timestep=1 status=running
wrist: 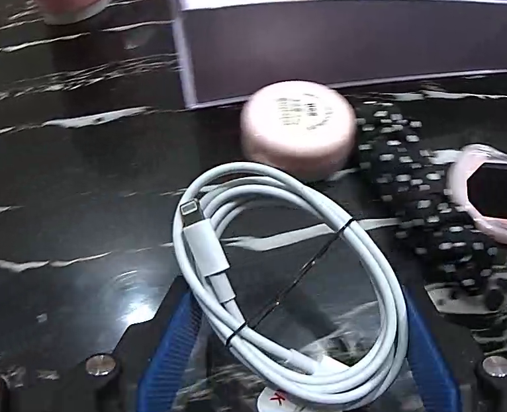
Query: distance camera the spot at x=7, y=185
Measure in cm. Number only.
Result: 17.7
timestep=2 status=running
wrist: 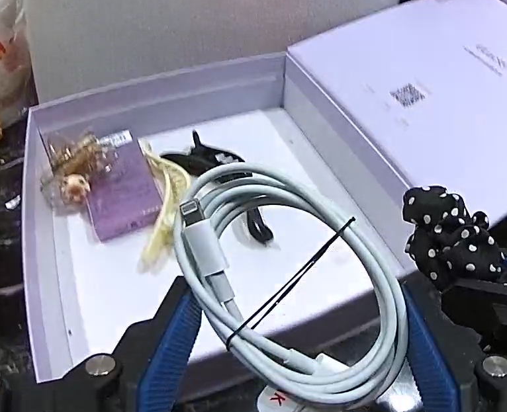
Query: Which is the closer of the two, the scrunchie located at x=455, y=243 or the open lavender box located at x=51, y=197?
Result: scrunchie
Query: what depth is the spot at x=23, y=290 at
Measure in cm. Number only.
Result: 23.9
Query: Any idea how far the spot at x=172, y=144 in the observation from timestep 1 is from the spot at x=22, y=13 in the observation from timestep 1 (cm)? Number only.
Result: 23.1
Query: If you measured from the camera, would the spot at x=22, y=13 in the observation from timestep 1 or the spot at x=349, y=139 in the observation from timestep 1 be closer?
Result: spot at x=349, y=139 in the observation from timestep 1
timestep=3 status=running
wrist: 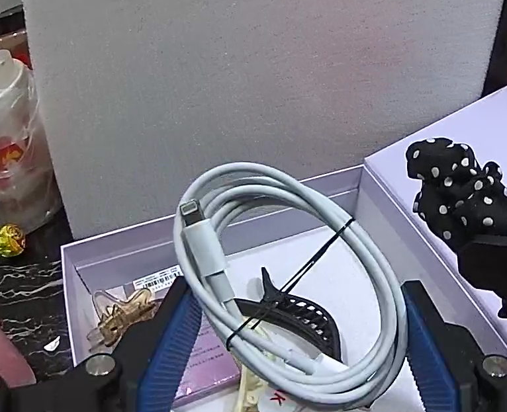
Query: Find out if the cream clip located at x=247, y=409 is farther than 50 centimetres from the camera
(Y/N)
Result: N.
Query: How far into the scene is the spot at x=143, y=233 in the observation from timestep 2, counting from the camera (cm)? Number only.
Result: 26.8
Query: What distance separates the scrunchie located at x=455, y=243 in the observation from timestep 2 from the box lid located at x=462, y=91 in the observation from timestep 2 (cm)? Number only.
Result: 16.8
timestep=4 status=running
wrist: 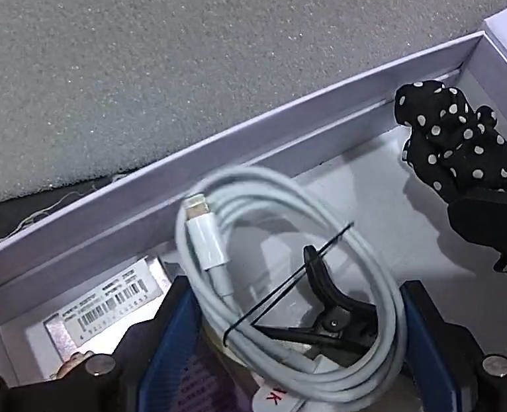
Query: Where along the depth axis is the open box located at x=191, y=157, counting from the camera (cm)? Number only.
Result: 10.8
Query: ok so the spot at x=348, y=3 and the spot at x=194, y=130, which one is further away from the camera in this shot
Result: spot at x=194, y=130
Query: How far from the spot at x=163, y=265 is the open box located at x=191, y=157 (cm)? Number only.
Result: 4.5
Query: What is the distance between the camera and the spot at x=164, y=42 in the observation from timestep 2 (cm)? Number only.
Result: 32.0
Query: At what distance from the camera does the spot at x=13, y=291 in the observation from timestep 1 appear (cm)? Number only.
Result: 14.5
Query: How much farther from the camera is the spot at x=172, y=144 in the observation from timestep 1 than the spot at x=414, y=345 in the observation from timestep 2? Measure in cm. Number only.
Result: 9.7
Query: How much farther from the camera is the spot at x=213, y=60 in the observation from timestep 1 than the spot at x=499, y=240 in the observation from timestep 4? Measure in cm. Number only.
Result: 8.4
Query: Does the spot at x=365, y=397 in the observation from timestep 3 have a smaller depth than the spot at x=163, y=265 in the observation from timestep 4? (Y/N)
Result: Y.
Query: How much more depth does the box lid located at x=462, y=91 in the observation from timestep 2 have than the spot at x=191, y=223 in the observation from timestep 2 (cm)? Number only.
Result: 14.0
